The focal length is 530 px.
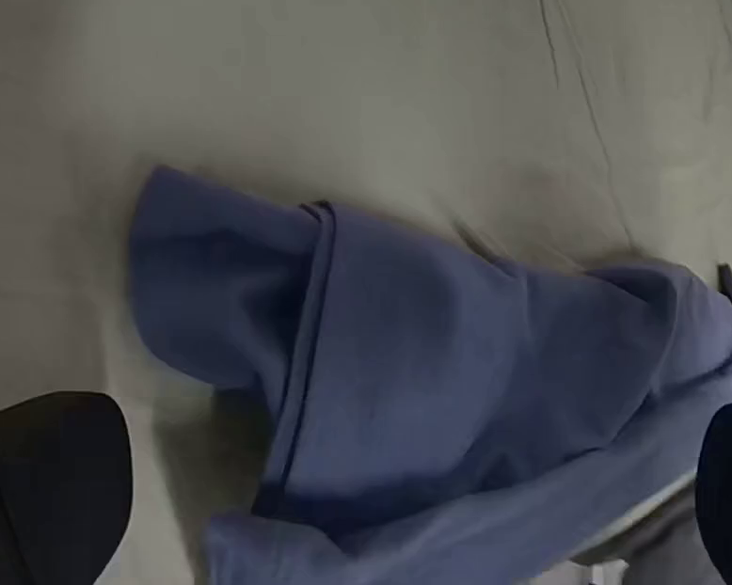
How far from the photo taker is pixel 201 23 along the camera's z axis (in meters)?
0.15

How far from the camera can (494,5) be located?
9.55 inches

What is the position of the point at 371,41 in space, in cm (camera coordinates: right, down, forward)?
(0.1, -9.5, 18.8)

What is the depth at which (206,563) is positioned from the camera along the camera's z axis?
0.14 meters

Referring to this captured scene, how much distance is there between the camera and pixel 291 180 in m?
0.16

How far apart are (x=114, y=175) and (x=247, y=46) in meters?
0.06

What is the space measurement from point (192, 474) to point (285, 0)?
6.06 inches

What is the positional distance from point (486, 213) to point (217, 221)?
0.419ft

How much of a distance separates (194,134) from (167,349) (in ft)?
0.20

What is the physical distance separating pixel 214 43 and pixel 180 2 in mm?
17

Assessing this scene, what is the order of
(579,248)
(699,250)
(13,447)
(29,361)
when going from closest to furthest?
(13,447)
(29,361)
(579,248)
(699,250)

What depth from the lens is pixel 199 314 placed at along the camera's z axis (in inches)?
5.25

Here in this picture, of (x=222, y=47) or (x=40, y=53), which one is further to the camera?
(x=222, y=47)

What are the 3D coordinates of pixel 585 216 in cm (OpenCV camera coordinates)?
(12.3, -3.9, 28.1)

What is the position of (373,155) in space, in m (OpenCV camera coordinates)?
(0.002, -0.049, 0.186)

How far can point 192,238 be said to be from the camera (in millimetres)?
134

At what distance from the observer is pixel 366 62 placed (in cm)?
18.6

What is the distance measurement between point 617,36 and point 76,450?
0.43 m

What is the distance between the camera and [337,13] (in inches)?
7.04

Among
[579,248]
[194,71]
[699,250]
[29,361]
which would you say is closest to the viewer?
[29,361]

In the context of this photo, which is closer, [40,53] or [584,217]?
[40,53]

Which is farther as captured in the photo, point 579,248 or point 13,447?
point 579,248

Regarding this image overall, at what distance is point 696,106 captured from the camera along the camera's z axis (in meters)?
0.47
